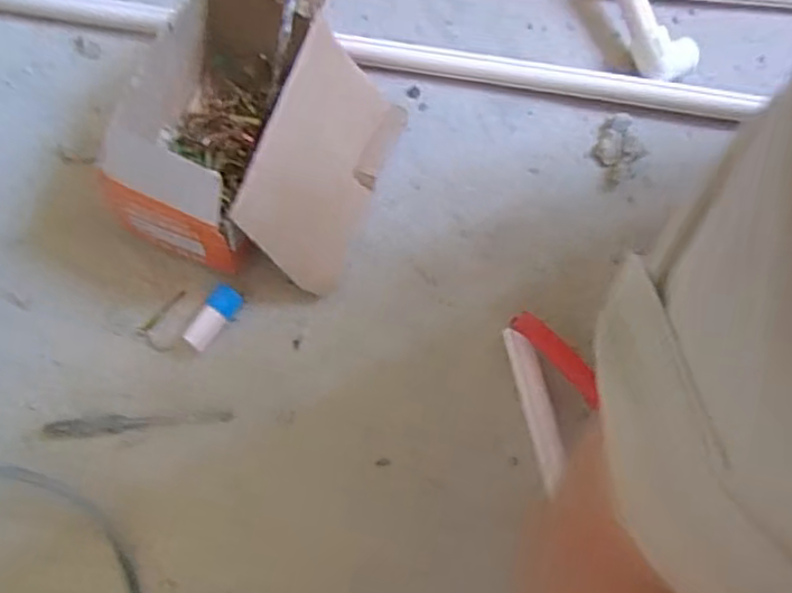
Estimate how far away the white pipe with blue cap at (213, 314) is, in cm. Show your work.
Opposite edges: (235, 289), (192, 349)
Actual size ~ 5.5 cm
Size in pixels = sqrt((235 - 192)**2 + (349 - 289)**2) = 74 px
Focal length ~ 690 px
Depth = focal length * actual size / size in pixels = 690 * 5.5 / 74 = 51.3 cm
